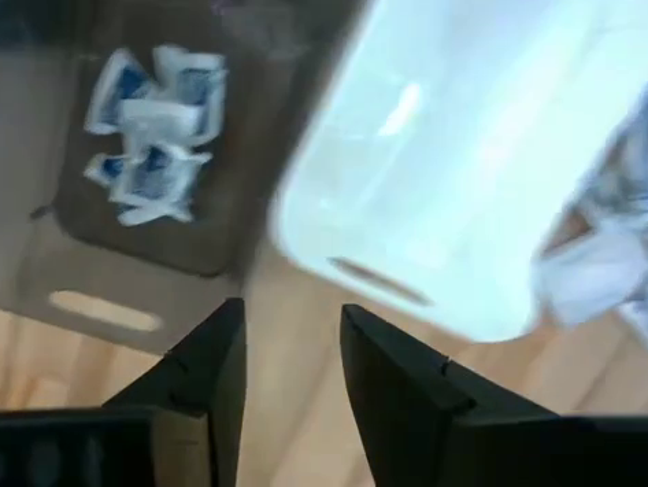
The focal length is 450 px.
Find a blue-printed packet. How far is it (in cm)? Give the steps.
Pixel: (152, 187)
Edge pixels: (147, 221), (169, 144)
Span in pixels = sqrt((169 - 147)**2 + (221 - 144)**2) = 80 px
Real span ~ 5.0 cm
Depth = focal length * real span / span in pixels = 450 * 5.0 / 80 = 28.1 cm
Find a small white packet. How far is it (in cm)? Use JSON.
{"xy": [593, 269], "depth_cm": 33.3}
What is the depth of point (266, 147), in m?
0.265
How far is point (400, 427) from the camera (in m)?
0.073
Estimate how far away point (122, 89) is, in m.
0.254
